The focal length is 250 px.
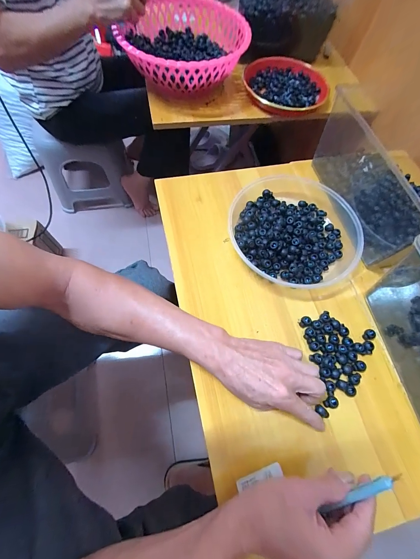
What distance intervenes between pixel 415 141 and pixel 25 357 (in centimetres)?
95.6

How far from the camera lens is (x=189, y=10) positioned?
0.71m

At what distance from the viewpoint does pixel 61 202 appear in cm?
101.7

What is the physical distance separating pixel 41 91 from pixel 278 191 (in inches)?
27.09

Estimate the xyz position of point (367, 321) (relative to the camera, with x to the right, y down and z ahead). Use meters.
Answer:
(0.260, 0.070, 0.407)

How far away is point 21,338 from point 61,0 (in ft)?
2.32

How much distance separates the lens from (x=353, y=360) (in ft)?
1.20

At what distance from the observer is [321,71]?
28.10 inches

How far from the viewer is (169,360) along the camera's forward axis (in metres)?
0.94

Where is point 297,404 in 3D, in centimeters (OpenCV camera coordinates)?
(10.3, 14.8, 29.1)

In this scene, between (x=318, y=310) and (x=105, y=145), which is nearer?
(x=318, y=310)

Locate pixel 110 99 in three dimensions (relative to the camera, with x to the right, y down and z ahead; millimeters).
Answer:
(-287, -521, 713)

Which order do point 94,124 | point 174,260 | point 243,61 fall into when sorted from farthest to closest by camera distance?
1. point 94,124
2. point 243,61
3. point 174,260

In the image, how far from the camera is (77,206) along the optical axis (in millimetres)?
1029

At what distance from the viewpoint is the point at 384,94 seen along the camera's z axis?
79.3cm

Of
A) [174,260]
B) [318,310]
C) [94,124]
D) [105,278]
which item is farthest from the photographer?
[94,124]

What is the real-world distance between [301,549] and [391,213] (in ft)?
1.67

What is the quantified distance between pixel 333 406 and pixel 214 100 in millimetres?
689

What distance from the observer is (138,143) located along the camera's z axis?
40.64 inches

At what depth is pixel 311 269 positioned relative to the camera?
1.390ft

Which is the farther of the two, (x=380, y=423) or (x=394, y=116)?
(x=394, y=116)

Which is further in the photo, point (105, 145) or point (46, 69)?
point (105, 145)

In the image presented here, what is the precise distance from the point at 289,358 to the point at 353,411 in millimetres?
132
